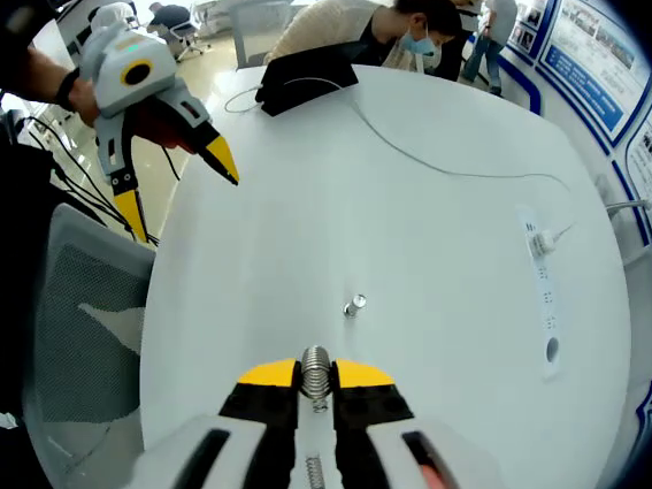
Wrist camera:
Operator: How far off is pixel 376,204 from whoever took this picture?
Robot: 31.3 cm.
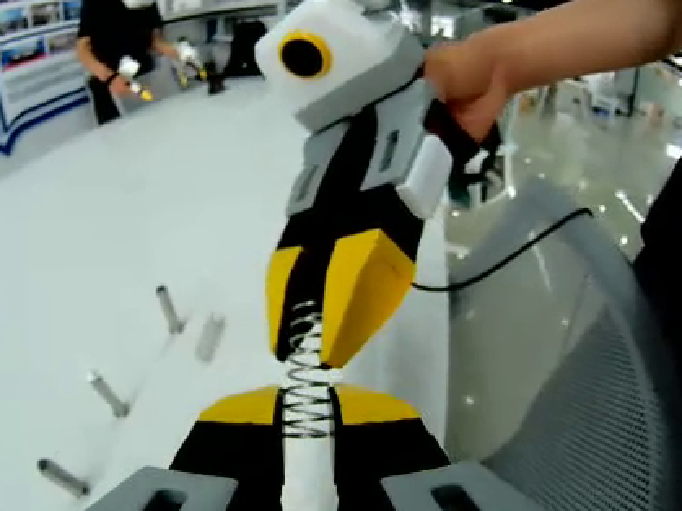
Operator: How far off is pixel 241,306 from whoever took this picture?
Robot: 36.0 cm.
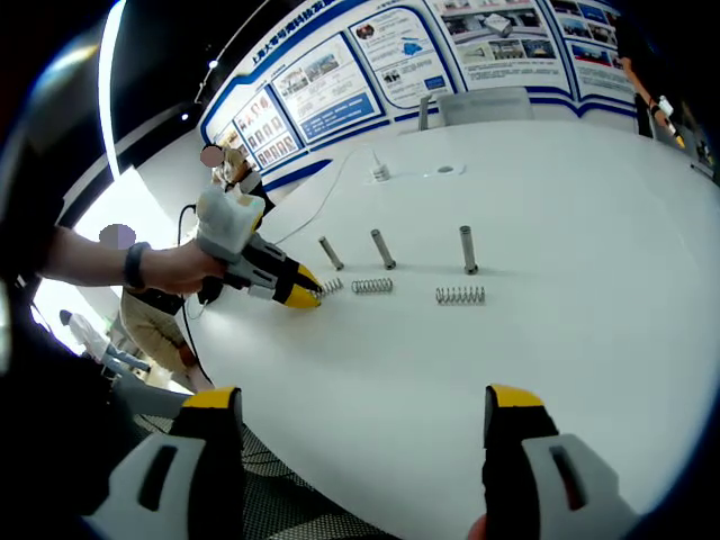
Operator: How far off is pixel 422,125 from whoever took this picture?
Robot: 146.3 cm.
